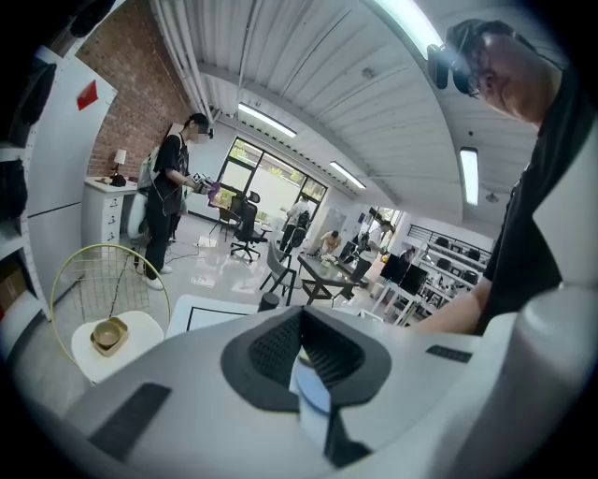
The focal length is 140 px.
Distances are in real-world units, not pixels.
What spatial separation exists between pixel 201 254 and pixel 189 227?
1144 millimetres

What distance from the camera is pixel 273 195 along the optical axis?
433.1cm

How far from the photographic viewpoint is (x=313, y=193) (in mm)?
4700

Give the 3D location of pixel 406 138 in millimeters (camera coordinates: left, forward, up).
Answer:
(-1587, 1542, 1494)

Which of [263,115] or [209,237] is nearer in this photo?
[263,115]

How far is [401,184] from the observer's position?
2.859m

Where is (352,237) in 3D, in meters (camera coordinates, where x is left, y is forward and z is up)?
(-1.981, 5.152, 0.074)

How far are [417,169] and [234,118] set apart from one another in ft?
14.539

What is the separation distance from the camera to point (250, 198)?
2.329m

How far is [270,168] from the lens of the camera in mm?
4041

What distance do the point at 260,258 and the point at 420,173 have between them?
3602mm

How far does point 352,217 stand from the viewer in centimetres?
499.8

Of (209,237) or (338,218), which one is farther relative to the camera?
(338,218)

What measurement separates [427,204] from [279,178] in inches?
169.59

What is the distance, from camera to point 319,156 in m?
3.605

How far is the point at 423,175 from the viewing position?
2046 millimetres

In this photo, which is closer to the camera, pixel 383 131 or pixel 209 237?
pixel 383 131
